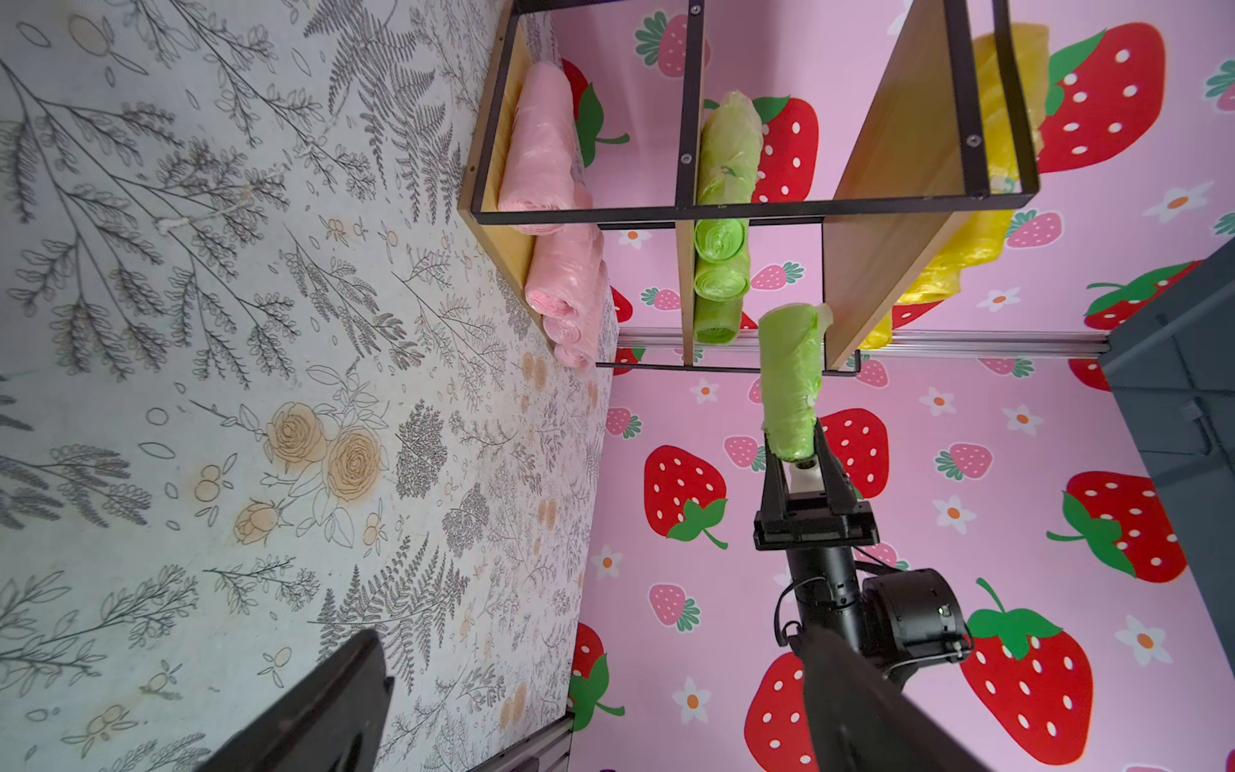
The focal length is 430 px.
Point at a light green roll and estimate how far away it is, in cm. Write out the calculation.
Position in the image: (791, 355)
Opposite edges: (788, 304), (795, 461)
Size in the image = sqrt((795 - 788)^2 + (461 - 304)^2) = 157 px
True size ≈ 12.7 cm
Depth = focal length * true size / size in the image = 430 * 12.7 / 157 = 34.8 cm
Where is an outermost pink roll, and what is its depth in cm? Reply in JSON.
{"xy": [538, 186], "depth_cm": 34.8}
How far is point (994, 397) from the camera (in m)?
0.810
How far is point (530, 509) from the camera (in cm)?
48.8
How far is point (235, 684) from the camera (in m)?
0.180
